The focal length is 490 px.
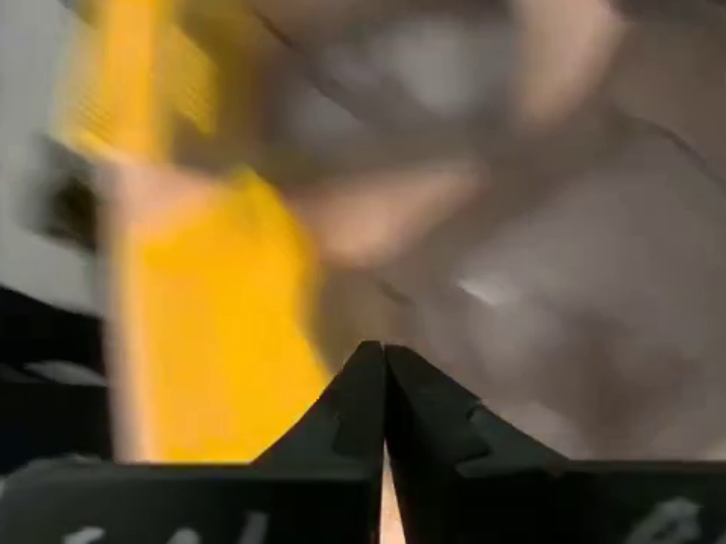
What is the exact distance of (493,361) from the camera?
0.25 meters

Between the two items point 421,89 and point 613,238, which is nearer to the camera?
point 613,238

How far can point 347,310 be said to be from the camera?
283 mm

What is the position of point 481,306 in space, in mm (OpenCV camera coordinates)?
(61, 18, 257)

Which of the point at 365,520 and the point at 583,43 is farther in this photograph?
the point at 583,43

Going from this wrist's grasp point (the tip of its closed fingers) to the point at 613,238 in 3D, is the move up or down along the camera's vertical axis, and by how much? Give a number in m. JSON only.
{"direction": "up", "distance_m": 0.035}

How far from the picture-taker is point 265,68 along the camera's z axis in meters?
0.33

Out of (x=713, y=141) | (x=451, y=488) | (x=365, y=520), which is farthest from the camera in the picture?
(x=713, y=141)

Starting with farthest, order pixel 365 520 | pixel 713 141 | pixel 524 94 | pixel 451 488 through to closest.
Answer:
pixel 524 94 → pixel 713 141 → pixel 451 488 → pixel 365 520

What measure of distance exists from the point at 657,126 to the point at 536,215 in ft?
0.22

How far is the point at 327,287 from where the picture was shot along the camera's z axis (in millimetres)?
289

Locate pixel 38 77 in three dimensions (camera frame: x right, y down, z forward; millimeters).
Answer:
(-1009, -605, 1472)

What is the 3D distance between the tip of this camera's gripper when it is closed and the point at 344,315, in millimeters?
174

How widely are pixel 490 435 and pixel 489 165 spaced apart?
21.9cm

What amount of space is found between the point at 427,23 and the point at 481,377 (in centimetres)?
20.3

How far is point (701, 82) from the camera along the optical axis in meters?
0.23

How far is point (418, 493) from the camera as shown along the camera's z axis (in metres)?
0.08

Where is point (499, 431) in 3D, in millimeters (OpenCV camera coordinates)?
(18, 21, 67)

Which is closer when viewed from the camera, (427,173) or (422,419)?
(422,419)

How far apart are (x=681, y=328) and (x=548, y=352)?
57 mm

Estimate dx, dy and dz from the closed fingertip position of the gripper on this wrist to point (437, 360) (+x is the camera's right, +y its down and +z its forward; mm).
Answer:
(34, 28, 153)

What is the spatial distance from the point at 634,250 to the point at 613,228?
0.01m

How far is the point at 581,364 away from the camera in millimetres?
238

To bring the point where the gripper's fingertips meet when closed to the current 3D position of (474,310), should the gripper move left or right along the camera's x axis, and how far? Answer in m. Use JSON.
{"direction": "right", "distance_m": 0.052}

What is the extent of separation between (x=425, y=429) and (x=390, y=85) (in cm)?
25.7

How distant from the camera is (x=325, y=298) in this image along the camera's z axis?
289 millimetres

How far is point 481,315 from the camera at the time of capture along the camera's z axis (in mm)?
257
